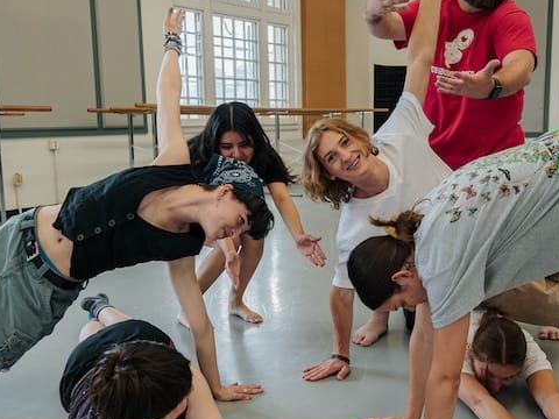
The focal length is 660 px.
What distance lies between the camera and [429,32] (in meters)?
2.19

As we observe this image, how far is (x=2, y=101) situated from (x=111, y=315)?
4.40 metres

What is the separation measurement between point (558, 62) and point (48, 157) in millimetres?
7053

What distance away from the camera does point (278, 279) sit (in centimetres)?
357

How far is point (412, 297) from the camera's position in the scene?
133 centimetres

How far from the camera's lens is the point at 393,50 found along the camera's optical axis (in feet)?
32.6

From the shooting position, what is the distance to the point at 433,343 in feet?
4.80

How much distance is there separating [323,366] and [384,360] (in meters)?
0.28

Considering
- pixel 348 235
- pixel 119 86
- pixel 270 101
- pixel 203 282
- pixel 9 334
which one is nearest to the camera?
pixel 9 334

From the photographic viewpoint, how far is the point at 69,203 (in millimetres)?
1881

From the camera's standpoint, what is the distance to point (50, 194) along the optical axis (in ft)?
21.1

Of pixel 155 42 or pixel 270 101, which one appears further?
pixel 270 101

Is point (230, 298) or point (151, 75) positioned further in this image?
point (151, 75)

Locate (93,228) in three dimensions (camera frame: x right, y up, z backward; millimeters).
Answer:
(-499, -56, -1809)

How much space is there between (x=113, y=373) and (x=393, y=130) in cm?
129

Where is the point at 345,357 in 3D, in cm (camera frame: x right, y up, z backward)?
(22, -50, -217)

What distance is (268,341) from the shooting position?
98.8 inches

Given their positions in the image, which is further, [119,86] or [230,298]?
[119,86]

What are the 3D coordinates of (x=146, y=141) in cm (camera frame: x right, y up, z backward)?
(-141, 71, -720)

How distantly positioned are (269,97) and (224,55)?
938 millimetres

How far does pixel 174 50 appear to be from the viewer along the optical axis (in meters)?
2.27

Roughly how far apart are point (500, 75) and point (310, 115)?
779cm

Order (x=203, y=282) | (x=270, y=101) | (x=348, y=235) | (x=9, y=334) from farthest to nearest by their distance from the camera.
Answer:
1. (x=270, y=101)
2. (x=203, y=282)
3. (x=348, y=235)
4. (x=9, y=334)
